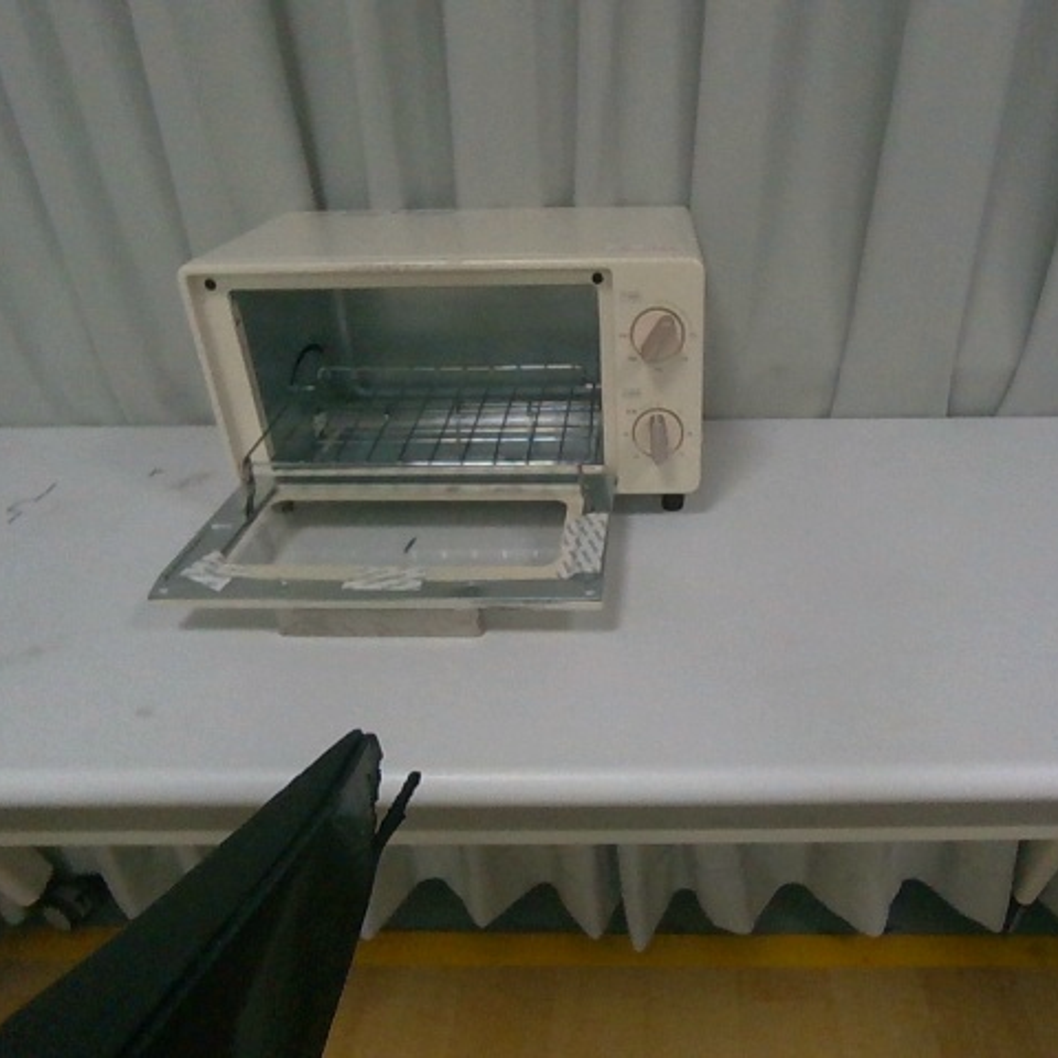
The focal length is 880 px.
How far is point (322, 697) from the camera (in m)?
0.502
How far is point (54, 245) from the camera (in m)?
0.765
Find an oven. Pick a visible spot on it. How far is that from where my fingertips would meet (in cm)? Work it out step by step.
Where the fingertips would meet: pixel (698, 736), depth ≈ 10.0 cm
Oven: pixel (444, 386), depth ≈ 79.4 cm
Ahead = object depth − fingertip depth = 79.4 − 10.0 = 69.4 cm
Right of the fingertips ≈ -17.6 cm
Down from the fingertips ≈ -16.1 cm
Total distance = √(ahead² + right² + down²) = √(69.4² + (-17.6)² + (-16.1)²) = 73.4 cm
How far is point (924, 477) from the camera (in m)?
0.767
